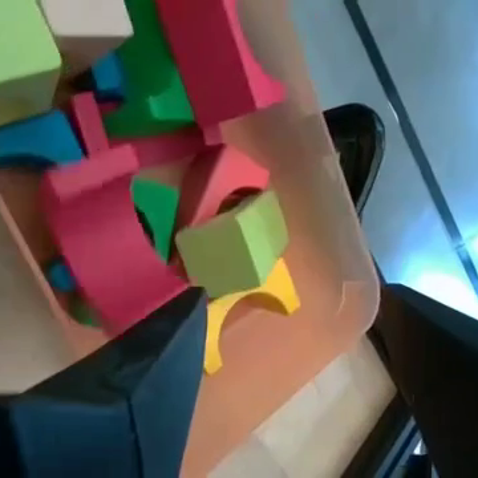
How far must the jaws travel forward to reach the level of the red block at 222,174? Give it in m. Roughly 0.096m
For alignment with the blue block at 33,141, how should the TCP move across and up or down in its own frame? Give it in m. 0.081m left / 0.035m up
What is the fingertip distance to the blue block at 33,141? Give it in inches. Roughly 3.9in
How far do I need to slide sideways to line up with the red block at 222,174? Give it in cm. 2.3cm left
